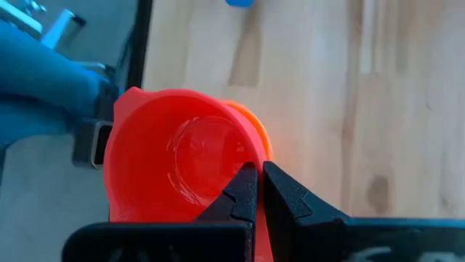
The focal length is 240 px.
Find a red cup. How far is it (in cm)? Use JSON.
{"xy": [184, 140], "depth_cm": 13.9}
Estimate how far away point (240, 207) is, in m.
0.065
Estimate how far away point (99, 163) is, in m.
0.220
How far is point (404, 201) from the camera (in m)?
0.200
